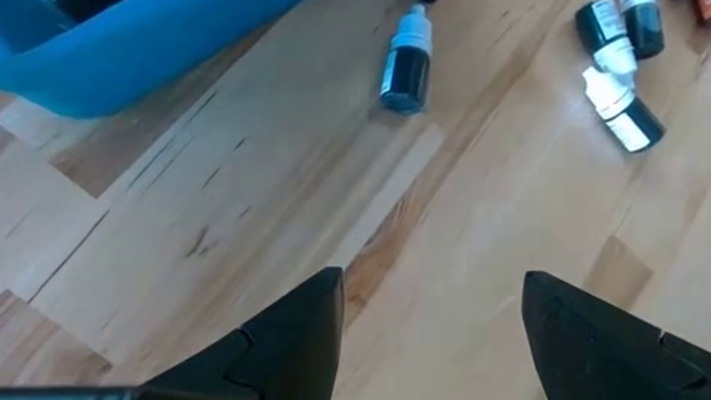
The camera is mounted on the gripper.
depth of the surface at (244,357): 67 mm
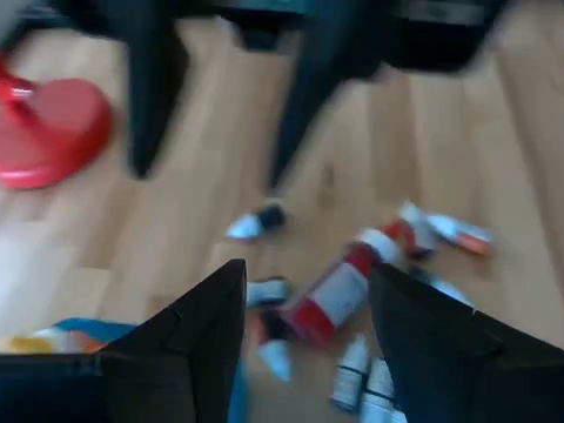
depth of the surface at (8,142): 404 mm
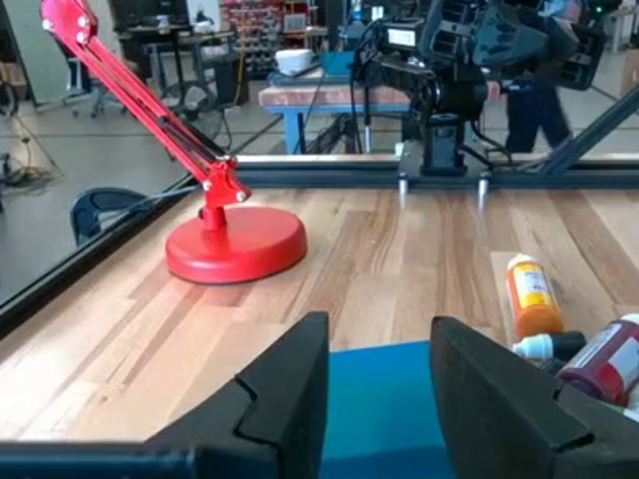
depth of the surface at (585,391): 288 mm
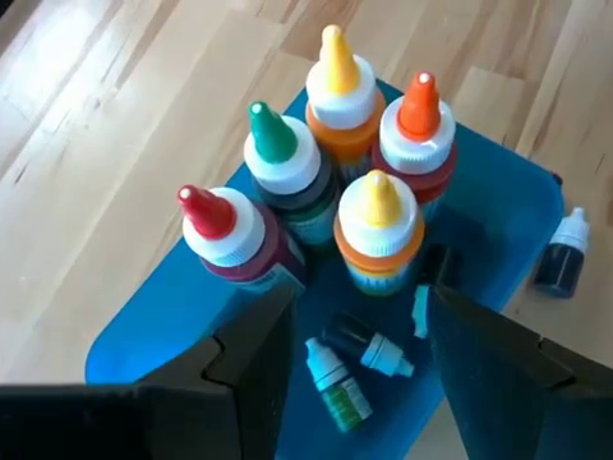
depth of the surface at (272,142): 145 mm
